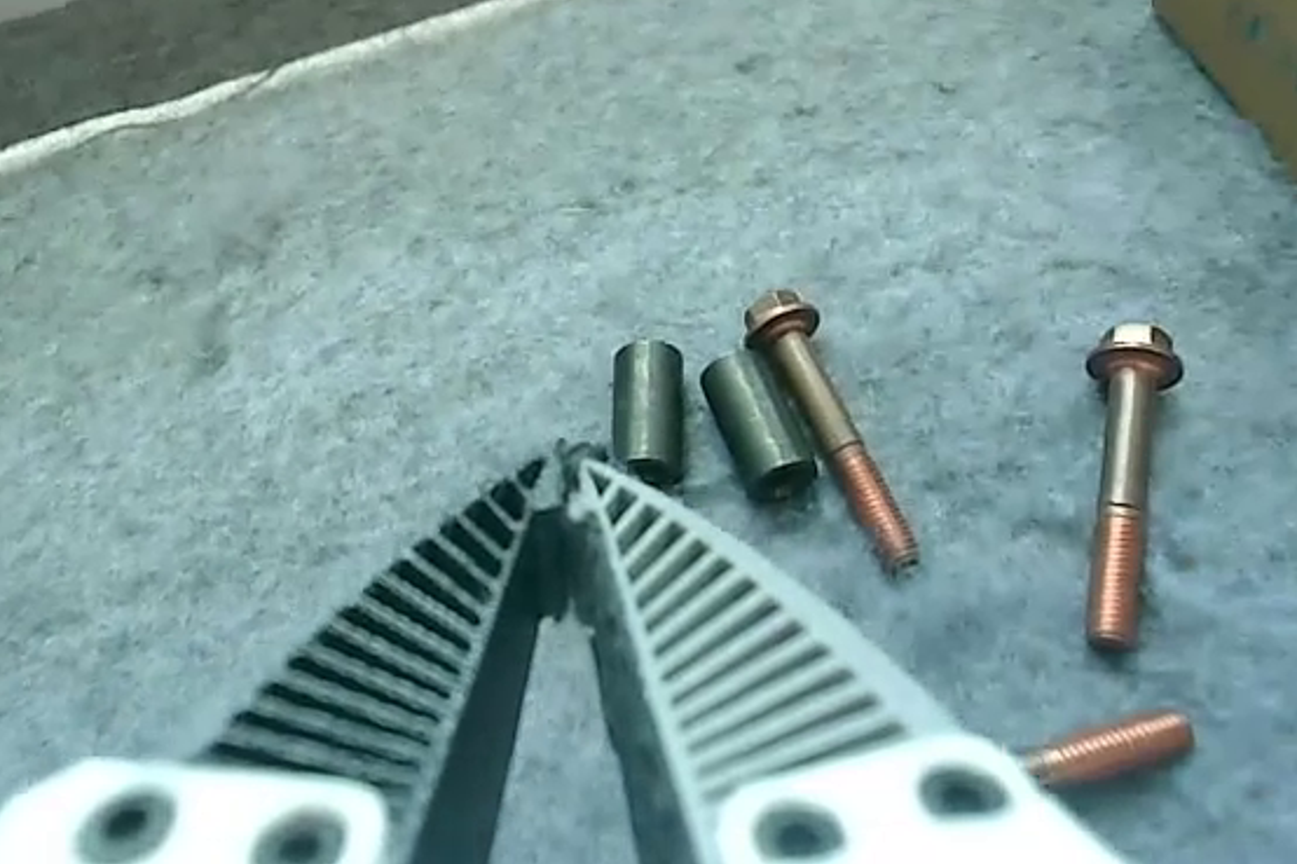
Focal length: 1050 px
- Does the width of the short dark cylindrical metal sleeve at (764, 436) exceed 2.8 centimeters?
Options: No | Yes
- No
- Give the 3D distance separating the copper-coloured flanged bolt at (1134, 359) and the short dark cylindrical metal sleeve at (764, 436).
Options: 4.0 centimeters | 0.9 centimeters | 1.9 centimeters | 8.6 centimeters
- 8.6 centimeters
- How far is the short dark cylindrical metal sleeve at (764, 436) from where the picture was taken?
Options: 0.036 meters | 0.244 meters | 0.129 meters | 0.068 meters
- 0.244 meters
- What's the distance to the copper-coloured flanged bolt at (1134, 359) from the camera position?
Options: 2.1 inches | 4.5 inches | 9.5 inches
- 9.5 inches
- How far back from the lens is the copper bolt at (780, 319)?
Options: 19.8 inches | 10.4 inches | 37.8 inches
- 10.4 inches
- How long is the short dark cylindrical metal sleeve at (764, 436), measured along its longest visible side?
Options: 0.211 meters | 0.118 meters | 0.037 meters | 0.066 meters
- 0.037 meters
